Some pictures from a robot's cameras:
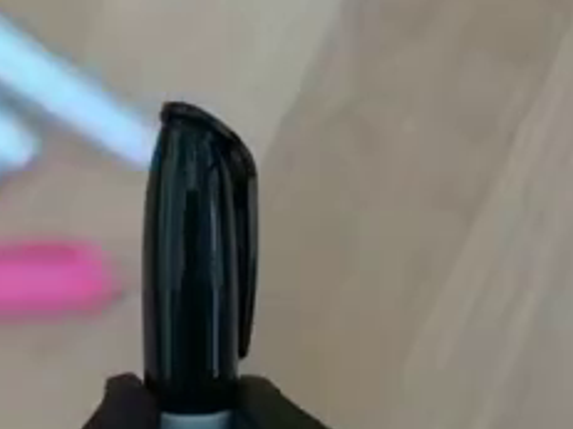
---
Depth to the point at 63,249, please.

6.3 inches.

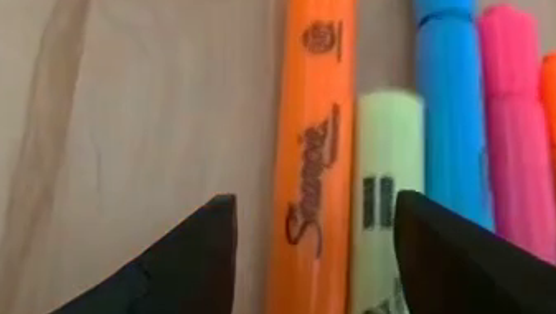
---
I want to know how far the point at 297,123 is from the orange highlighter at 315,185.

0.6 inches.

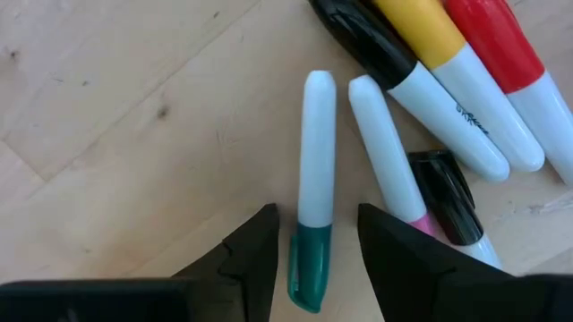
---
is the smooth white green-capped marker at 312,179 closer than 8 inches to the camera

Yes.

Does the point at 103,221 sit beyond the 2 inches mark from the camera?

Yes.

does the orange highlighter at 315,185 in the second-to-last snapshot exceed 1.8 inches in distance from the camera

Yes.

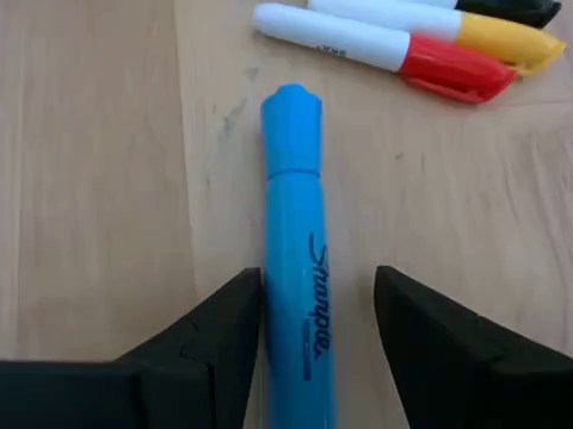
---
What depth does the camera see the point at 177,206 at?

4.1 inches.

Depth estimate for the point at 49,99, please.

4.2 inches.

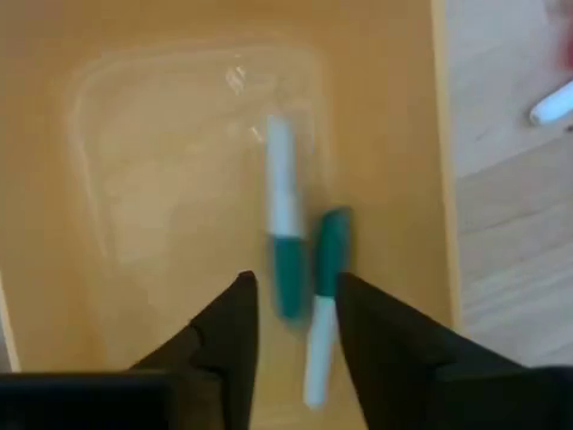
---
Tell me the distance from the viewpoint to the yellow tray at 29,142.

5.1 inches.

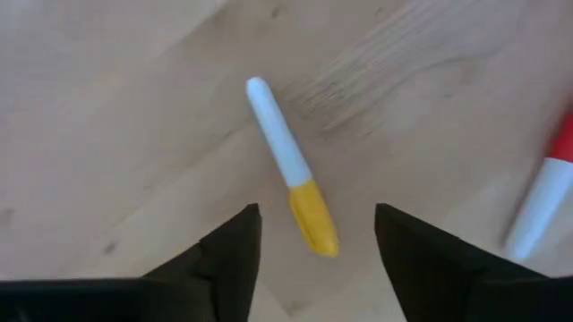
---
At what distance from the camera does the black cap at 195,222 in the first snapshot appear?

3.9 inches.

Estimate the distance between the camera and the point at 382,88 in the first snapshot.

7.0 inches.

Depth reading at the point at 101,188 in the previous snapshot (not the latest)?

6.1 inches.

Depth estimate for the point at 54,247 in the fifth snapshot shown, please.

5.4 inches.

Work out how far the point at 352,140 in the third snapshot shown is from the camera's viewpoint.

3.6 inches.

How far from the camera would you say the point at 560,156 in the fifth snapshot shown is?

6.9 inches.

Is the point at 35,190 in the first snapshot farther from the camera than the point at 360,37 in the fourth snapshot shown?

Yes.

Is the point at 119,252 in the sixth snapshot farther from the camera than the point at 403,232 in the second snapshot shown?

Yes.

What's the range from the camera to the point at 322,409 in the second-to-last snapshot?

7.0 inches.

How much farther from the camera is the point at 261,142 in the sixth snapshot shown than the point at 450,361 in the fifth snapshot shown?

3.0 inches.

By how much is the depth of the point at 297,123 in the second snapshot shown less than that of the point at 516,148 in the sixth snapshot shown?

0.9 inches.

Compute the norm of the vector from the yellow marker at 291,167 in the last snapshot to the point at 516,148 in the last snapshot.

4.4 inches.

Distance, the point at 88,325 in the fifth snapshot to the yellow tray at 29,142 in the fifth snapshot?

2.9 inches.

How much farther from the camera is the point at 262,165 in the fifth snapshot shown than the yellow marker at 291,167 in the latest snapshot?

1.1 inches.

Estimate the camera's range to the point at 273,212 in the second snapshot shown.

4.8 inches.

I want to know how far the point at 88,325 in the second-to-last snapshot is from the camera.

5.8 inches.

